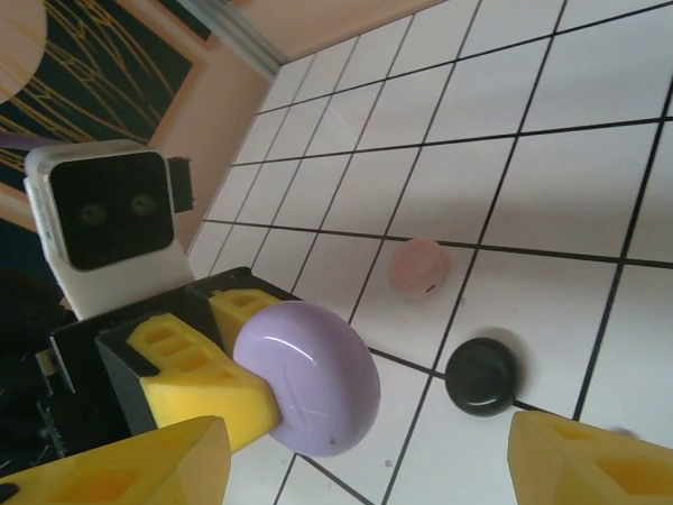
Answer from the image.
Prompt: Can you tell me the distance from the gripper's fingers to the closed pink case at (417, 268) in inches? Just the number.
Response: 10.0

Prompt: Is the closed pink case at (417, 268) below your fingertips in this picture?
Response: nope

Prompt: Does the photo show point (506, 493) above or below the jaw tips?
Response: below

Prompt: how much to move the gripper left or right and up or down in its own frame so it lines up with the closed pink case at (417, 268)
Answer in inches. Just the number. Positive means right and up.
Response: (1.7, -3.0)

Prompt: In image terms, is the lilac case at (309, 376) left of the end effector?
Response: yep

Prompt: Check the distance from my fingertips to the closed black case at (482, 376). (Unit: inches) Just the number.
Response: 7.6

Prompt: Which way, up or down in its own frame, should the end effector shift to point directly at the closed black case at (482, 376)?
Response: down

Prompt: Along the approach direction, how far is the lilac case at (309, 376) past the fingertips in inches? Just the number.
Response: 1.0

